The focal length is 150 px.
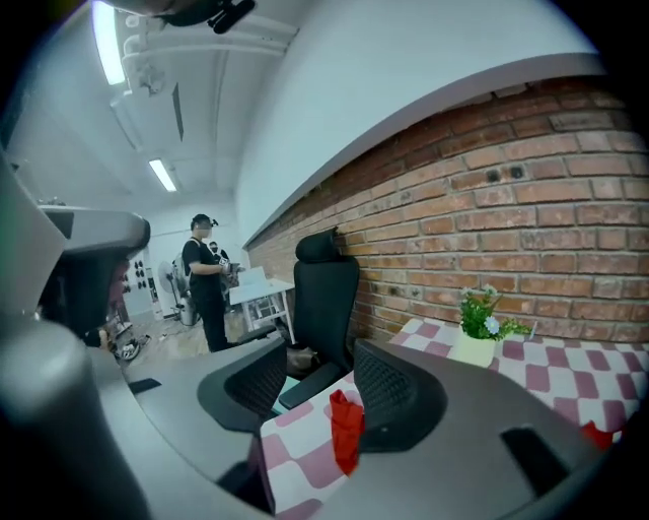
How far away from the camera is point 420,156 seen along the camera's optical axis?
0.394m

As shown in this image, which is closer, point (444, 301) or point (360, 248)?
point (444, 301)

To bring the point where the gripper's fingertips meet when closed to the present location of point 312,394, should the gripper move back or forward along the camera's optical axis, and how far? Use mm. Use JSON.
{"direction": "forward", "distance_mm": 284}

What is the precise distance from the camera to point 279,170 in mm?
986

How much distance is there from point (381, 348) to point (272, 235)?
1.888 metres

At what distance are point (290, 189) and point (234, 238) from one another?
3489 mm

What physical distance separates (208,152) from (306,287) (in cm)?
313.5

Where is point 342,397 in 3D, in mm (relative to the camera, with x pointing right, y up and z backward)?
(41, -252, -237)

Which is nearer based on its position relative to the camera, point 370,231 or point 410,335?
point 410,335

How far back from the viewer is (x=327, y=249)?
72.7 centimetres

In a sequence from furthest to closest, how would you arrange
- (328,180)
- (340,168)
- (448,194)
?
(328,180)
(340,168)
(448,194)

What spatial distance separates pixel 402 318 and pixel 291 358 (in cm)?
52.7

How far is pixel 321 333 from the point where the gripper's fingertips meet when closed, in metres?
0.708

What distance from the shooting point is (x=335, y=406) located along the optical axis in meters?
0.223

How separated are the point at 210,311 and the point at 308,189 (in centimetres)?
141.8

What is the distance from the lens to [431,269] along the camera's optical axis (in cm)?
45.4

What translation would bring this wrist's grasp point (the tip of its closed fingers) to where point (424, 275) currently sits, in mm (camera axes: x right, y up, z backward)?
(370, 16, -372)

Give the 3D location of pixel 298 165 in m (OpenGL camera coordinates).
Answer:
(-0.125, 0.560, -0.766)

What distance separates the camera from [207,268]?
1.213 meters

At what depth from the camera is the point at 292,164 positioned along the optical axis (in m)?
0.820

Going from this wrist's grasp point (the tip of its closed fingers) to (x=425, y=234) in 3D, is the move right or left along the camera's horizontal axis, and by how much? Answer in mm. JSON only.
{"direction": "right", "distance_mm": 357}

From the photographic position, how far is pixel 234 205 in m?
3.659

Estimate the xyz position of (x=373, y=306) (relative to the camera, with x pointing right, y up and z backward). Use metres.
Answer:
(0.253, -0.197, -0.702)

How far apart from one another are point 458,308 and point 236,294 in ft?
5.293

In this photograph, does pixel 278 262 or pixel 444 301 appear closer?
pixel 444 301

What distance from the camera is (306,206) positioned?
3.383 feet

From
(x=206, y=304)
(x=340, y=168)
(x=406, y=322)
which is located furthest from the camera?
(x=206, y=304)
